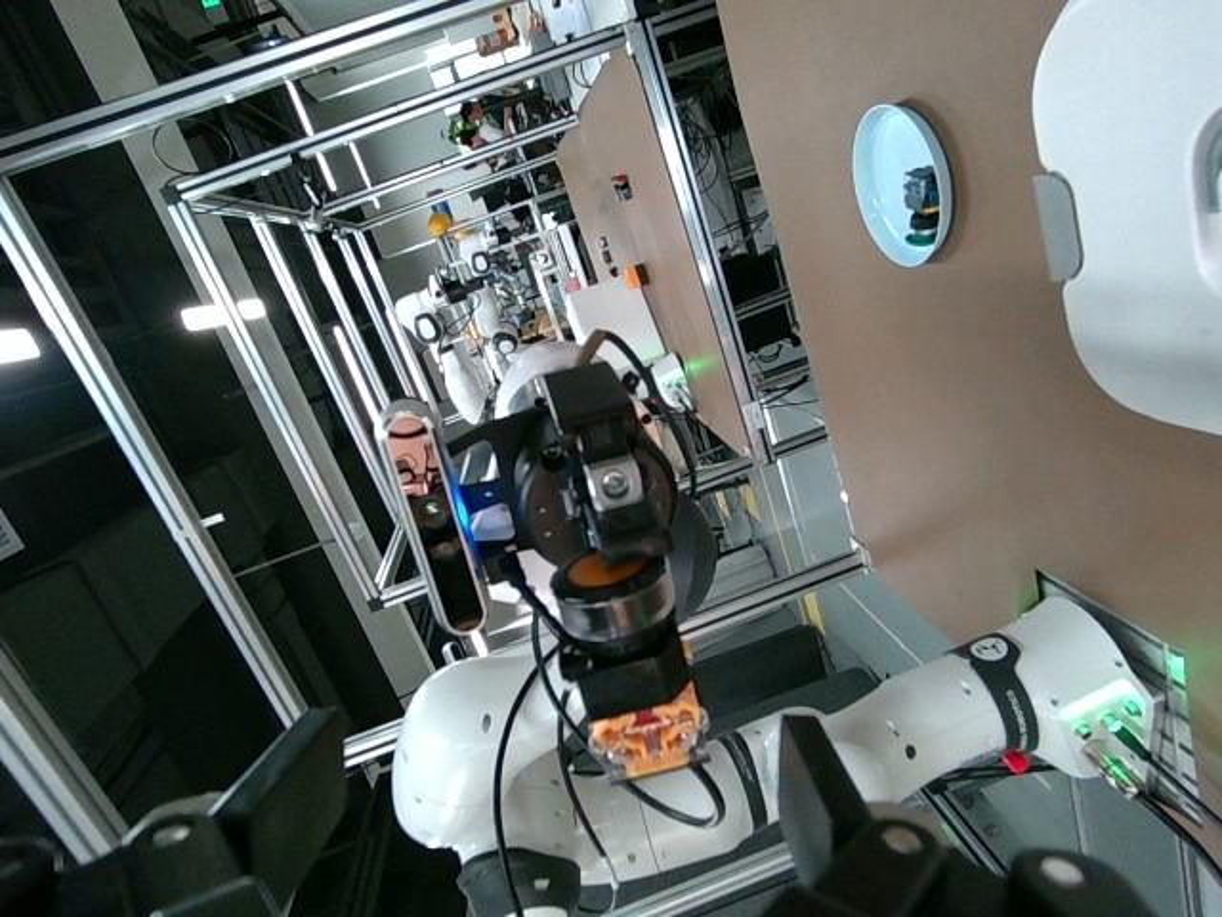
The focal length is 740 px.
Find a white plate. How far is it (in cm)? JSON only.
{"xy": [898, 142], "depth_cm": 83.5}
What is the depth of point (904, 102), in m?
0.813
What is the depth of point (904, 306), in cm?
97.7
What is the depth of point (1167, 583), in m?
0.682
